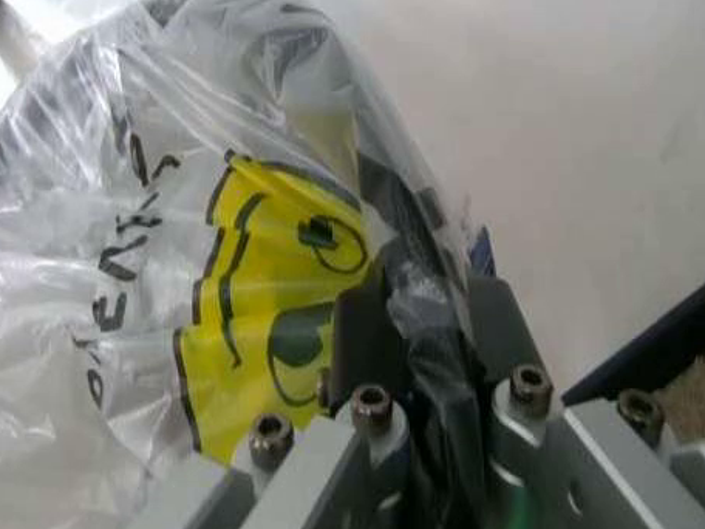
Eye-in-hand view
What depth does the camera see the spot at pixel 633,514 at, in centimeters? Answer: around 7 centimeters
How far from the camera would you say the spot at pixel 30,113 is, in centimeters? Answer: around 18 centimeters
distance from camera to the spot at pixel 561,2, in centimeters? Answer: around 34 centimeters
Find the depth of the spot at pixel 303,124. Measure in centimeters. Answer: around 15 centimeters
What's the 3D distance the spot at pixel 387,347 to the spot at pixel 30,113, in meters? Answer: around 0.15 meters
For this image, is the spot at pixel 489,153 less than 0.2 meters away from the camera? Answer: nope
